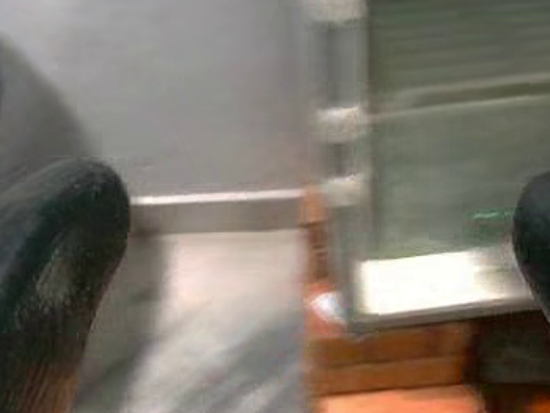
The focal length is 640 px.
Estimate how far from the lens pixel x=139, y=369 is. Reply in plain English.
It's 1033 millimeters away.
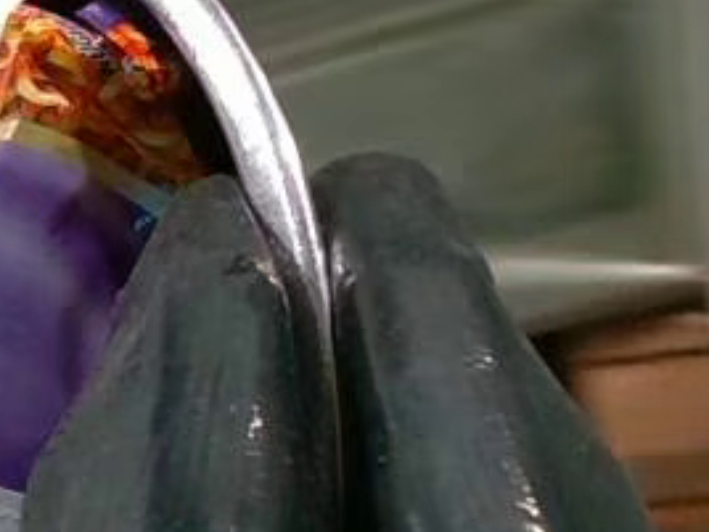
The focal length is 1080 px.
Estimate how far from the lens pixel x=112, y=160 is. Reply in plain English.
It's 106 millimeters away.
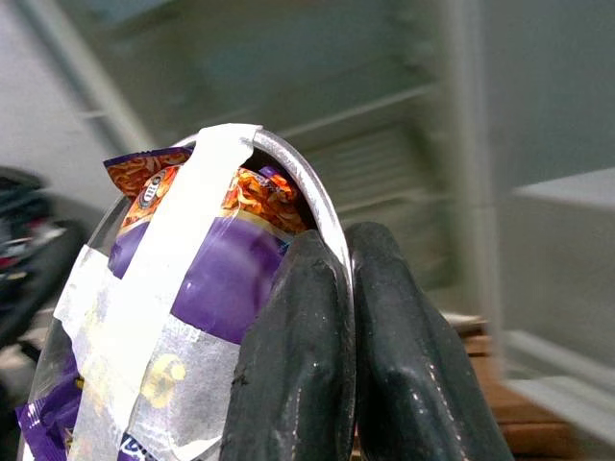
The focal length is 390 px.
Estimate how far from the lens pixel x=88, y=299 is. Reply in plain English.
It's 154 millimeters away.
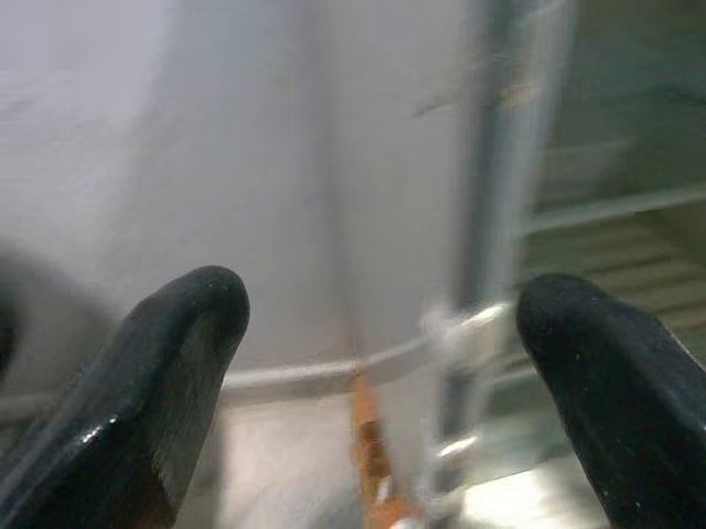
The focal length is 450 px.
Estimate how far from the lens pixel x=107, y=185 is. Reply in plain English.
It's 605 millimeters away.
